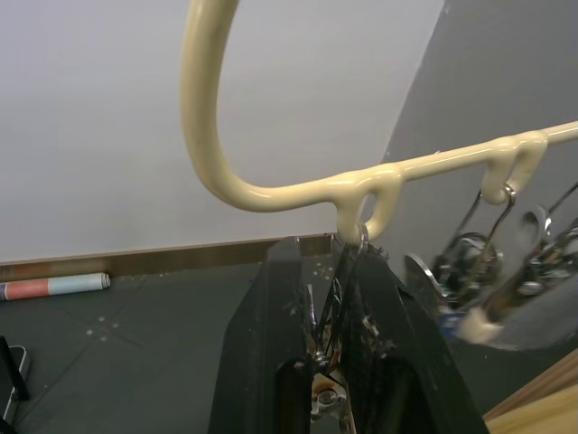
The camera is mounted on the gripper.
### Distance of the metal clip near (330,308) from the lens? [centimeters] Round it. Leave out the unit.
8

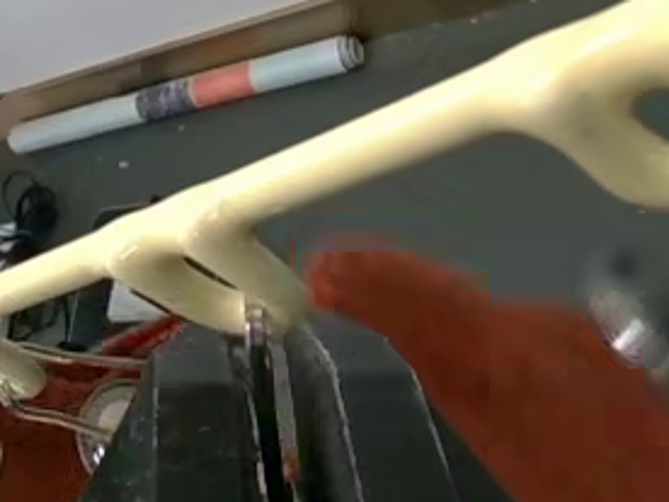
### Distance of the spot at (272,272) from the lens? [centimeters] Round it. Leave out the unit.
9

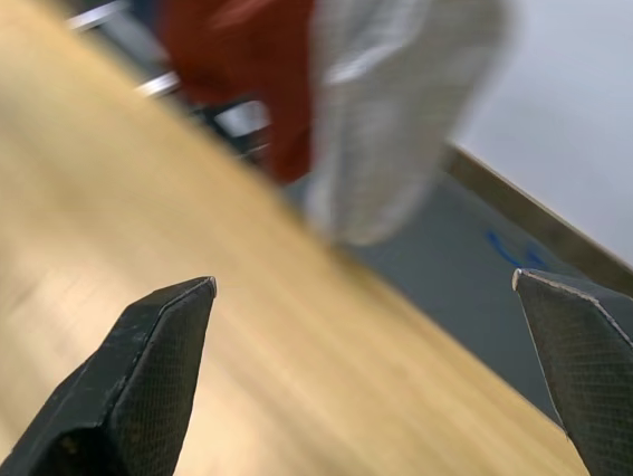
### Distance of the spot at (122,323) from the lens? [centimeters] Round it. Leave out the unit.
7

